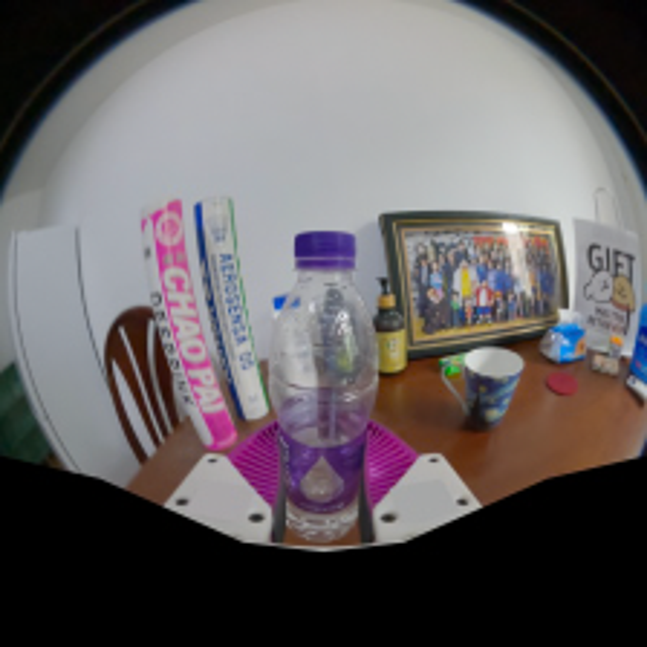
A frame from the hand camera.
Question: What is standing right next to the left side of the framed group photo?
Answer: A dark pump bottle with a yellow label is next to it.

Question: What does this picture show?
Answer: A clear plastic bottle with a purple cap stands between the white jaws of a gripper, with a wooden table of assorted items behind it.

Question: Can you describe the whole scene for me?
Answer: A fisheye view shows a gripper around a clear bottle with a purple cap and label, in front of a brown wooden table against a plain white wall. On the table are two tall printed tubes, a pump bottle, a framed group photo, a patterned mug and a few small items. A wooden chair back is visible on the left, and a bag printed with the word GIFT is on the right.

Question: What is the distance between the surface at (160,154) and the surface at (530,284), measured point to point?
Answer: 118.6 centimetres

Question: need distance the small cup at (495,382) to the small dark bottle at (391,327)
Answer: 25.3 centimetres

